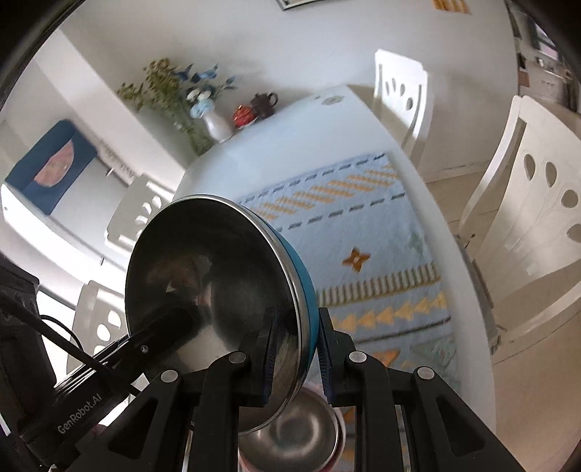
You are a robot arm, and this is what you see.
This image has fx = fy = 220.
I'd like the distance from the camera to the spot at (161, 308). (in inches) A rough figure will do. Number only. 5
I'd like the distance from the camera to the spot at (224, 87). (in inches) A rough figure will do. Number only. 28
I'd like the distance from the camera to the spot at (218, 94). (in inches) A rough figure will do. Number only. 28
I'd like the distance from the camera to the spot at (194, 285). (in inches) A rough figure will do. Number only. 6
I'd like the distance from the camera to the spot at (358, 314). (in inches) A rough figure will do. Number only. 12
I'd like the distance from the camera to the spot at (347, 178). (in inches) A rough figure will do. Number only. 17
